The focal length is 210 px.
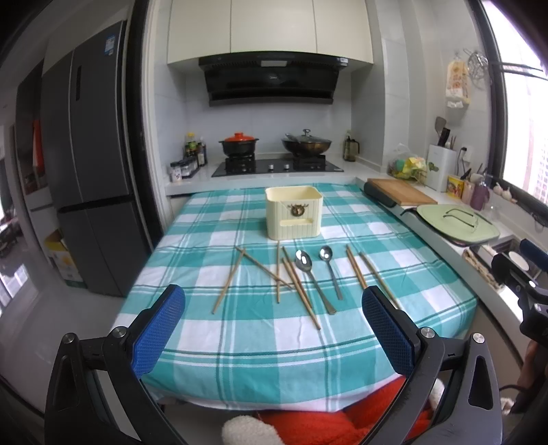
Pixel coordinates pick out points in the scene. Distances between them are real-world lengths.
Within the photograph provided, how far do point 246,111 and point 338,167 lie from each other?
0.77 metres

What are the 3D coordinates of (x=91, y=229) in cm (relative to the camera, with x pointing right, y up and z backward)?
(-116.4, -1.6, -99.1)

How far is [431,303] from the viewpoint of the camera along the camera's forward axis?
35.3 centimetres

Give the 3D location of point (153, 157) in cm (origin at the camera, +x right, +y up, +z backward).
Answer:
(-57.4, 33.4, -86.6)

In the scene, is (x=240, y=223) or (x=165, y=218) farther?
(x=165, y=218)

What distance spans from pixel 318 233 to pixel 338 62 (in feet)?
3.51

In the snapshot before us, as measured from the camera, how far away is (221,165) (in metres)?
1.34

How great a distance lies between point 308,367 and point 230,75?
145.6cm

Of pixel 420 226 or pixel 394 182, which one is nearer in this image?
pixel 420 226

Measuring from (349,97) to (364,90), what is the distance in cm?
23.3

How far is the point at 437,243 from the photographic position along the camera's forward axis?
49.1 cm

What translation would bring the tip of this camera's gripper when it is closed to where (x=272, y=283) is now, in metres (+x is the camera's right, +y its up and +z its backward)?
(0.000, -0.093, -0.331)

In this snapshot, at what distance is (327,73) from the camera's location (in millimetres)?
1092

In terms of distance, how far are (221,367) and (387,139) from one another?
1320mm

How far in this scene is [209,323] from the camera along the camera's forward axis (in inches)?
14.13

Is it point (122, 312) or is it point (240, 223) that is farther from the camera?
point (240, 223)

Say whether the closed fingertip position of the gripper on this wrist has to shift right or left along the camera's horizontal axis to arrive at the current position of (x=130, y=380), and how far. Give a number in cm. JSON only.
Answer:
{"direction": "left", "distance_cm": 4.4}

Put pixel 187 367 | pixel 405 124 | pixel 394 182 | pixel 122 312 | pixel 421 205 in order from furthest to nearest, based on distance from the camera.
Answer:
pixel 405 124 > pixel 394 182 > pixel 421 205 > pixel 122 312 > pixel 187 367

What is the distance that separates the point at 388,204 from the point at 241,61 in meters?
1.08

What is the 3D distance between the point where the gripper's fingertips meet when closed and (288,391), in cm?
25.4

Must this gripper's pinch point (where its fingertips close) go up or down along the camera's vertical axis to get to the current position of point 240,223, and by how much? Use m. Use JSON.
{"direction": "up", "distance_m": 0.046}

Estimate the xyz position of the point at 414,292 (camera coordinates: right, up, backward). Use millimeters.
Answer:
(329, -153, -393)

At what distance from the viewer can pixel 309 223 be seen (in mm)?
610

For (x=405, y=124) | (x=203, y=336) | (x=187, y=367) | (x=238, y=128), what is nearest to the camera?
(x=187, y=367)

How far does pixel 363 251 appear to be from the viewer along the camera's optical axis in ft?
1.83

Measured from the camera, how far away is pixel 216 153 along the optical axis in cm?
148.8

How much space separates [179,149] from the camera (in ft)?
3.98
